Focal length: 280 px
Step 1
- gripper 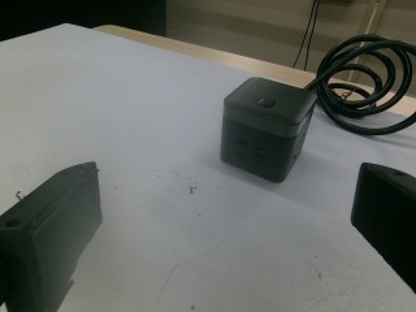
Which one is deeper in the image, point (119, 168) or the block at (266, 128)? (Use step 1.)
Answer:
Point (119, 168).
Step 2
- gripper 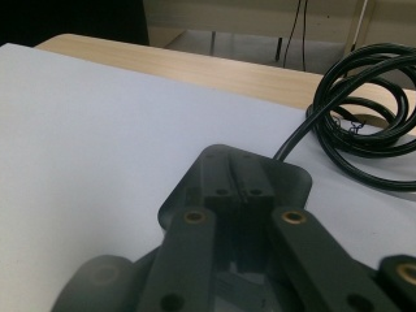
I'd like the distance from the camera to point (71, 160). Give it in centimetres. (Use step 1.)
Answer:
24.2 cm.
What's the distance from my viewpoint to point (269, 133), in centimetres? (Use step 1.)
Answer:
20.3 cm.
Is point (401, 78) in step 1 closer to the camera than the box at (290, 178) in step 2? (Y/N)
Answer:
N.
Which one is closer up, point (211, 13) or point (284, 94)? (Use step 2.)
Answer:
Point (284, 94).
